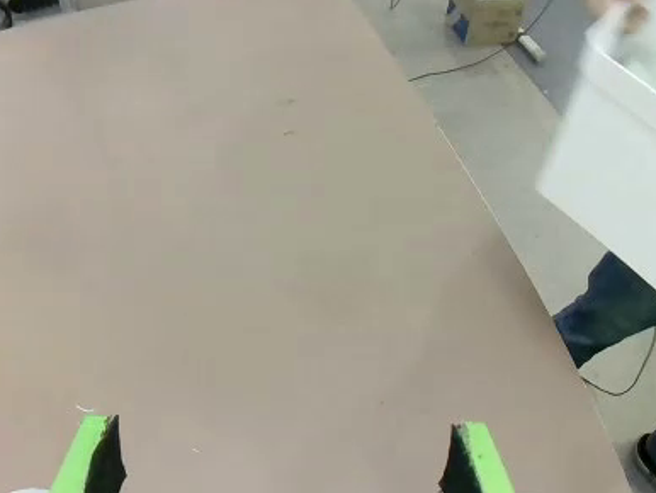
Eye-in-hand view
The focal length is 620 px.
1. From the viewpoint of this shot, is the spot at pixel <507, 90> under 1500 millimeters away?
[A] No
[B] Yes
[A]
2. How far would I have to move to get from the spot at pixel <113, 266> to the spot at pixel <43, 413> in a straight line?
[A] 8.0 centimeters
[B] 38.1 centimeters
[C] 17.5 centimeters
[C]
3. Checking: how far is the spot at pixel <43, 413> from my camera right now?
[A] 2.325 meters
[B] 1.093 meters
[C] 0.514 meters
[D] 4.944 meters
[C]
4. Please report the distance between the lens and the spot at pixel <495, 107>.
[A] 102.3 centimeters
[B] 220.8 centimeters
[B]
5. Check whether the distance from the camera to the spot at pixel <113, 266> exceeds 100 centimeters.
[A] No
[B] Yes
[A]
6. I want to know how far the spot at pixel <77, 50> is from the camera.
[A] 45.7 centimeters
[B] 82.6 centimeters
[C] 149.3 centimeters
[B]
